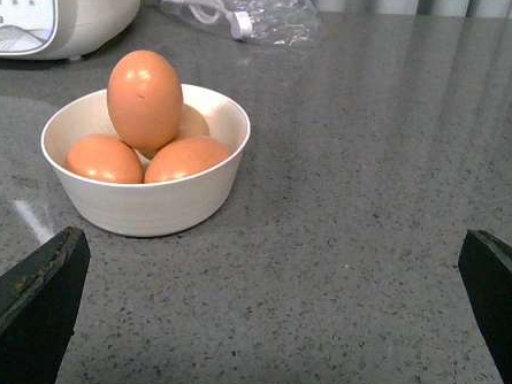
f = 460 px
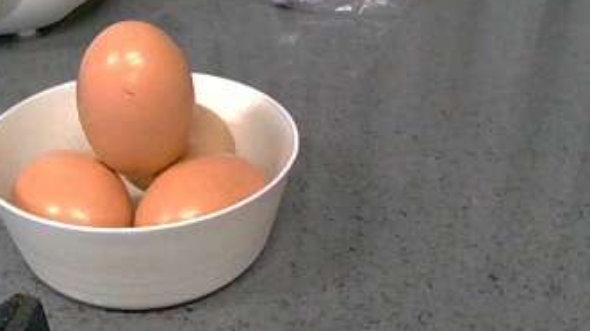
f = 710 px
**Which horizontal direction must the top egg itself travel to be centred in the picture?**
Right

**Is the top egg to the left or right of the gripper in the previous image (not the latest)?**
Left

